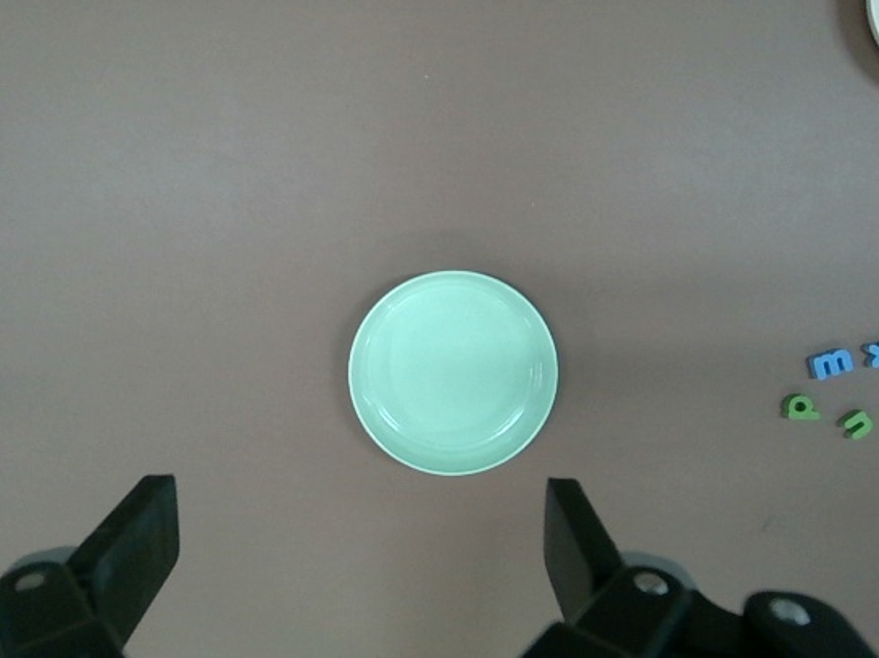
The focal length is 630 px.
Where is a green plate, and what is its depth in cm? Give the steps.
Pixel: (455, 370)
Edges: (349, 373), (558, 373)
Size in pixels = 558 - 349 = 209 px
True size ~ 20.1 cm
Distance from the camera = focal length * true size / size in pixels = 630 * 20.1 / 209 = 60.6 cm
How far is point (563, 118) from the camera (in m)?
0.602
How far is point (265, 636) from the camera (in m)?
0.648
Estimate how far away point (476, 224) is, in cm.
61.1
